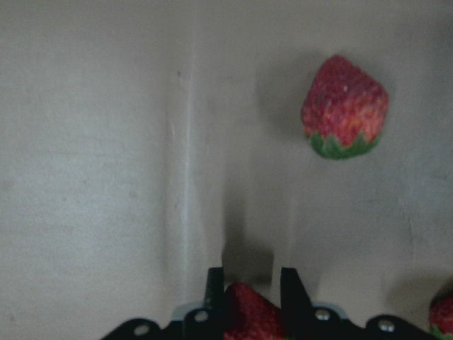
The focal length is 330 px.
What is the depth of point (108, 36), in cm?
13.6
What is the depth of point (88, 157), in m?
0.148
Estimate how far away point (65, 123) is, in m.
0.144
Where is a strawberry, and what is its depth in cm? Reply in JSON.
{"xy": [343, 112], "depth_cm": 11.6}
